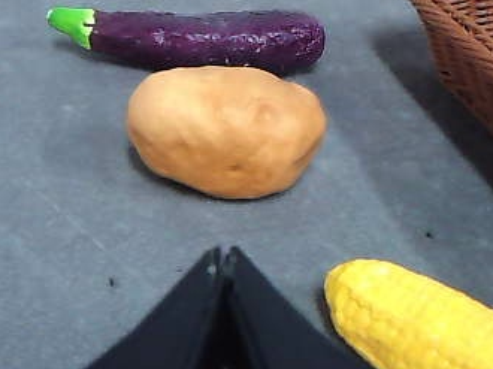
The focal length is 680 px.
What's the actual width across the potato at column 233, row 132? Reply in plain English. I'd say 0.06m.
what is distance of the potato at column 233, row 132 to the camera
Reply in plain English. Maybe 0.30m.
Give the true size of the potato at column 233, row 132 along its longest axis. Reply in plain English. Around 0.09m long.
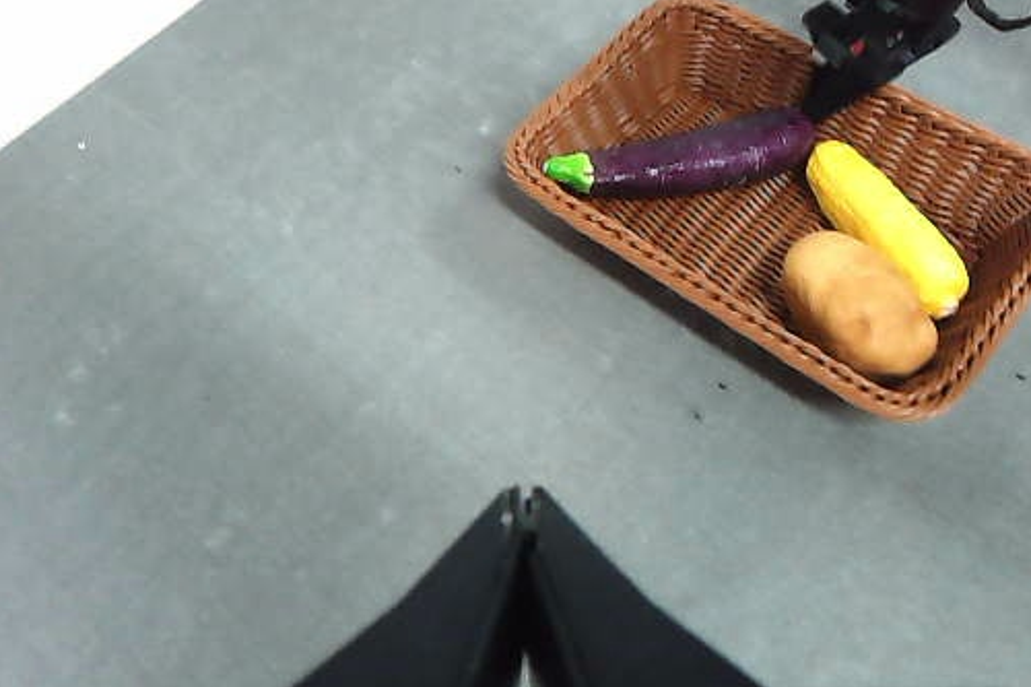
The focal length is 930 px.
What's the actual width across the bumpy yellow vegetable at column 862, row 203? Reply in plain English. I'd say 0.03m.
what is distance of the potato at column 848, row 296 to the camera
Reply in plain English. Maybe 0.50m.
Give the true size of the purple eggplant at column 751, row 147 along its longest axis. Reply in plain English. Around 0.16m long.
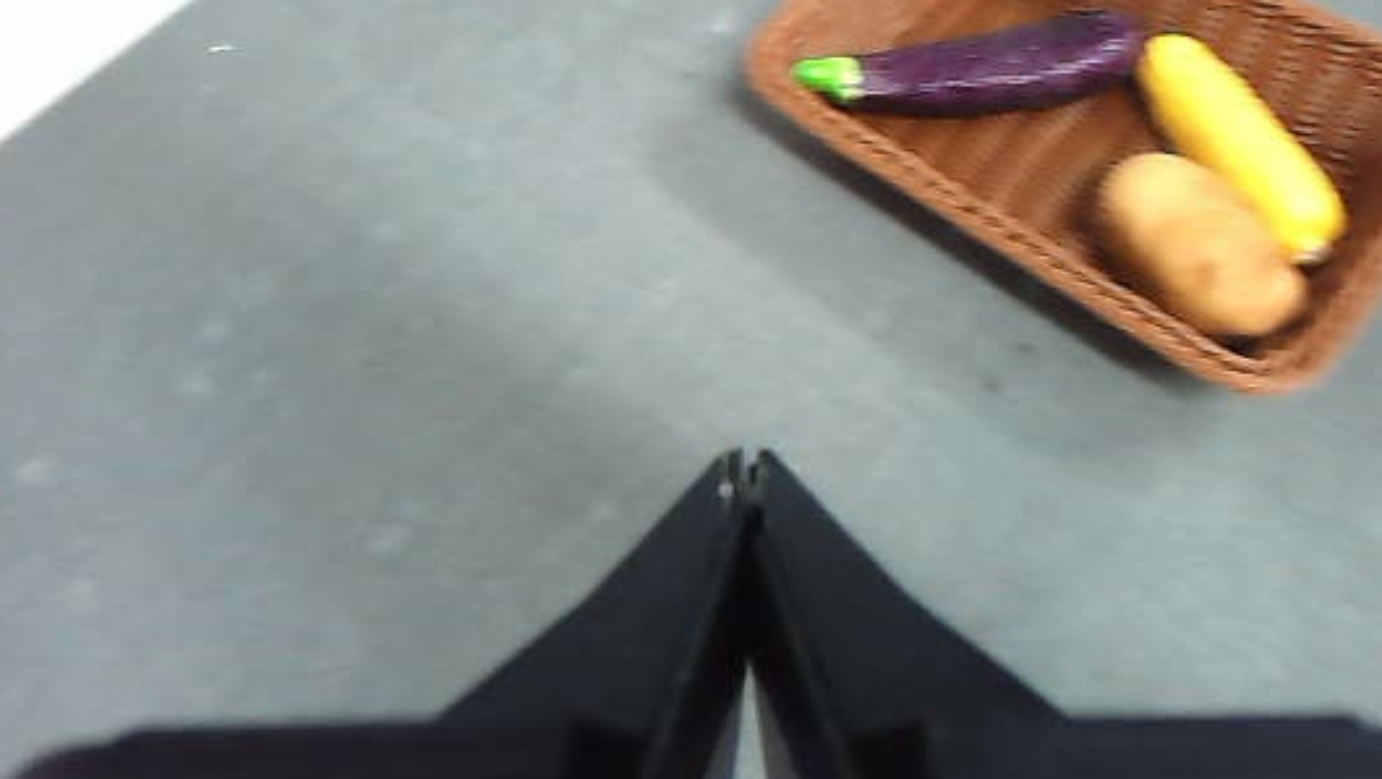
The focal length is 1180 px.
What's the actual width across the yellow corn cob at column 1210, row 116? Reply in plain English. I'd say 0.04m.
what is distance of the yellow corn cob at column 1210, row 116 to the camera
Reply in plain English. Maybe 0.55m.
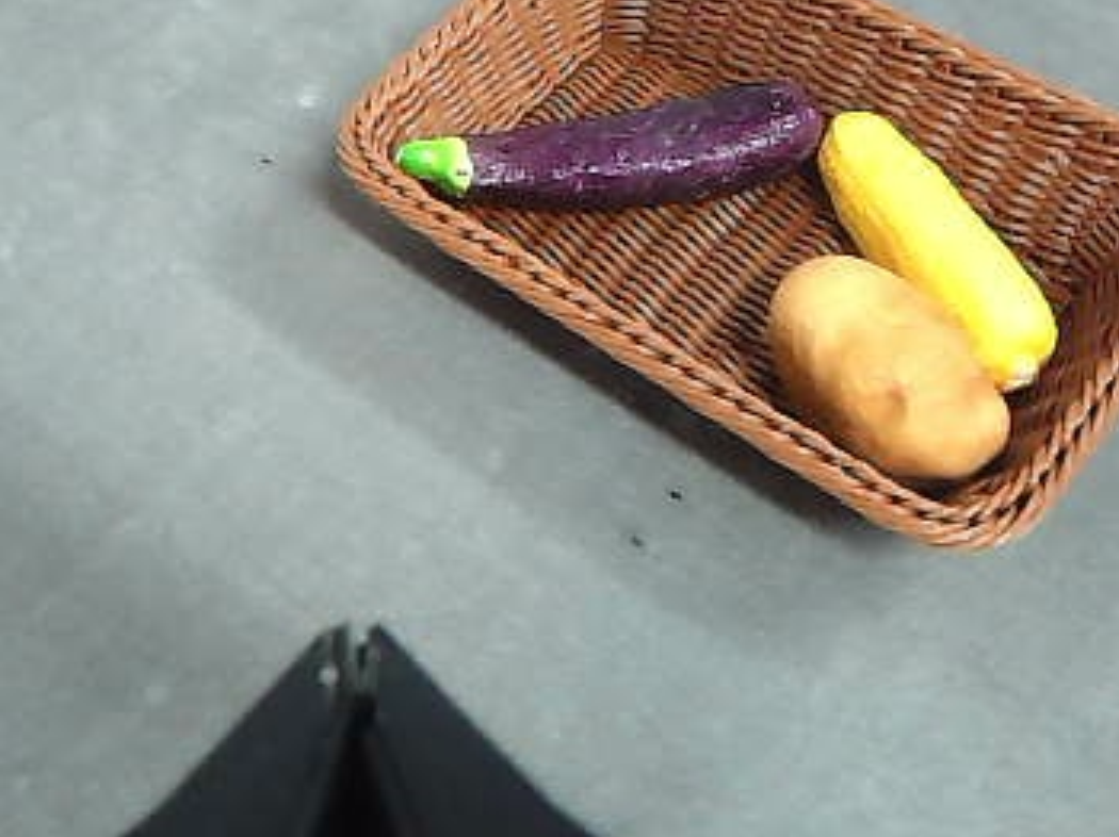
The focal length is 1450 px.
what is distance of the potato at column 880, row 365 to the camera
Reply in plain English. Maybe 0.50m.
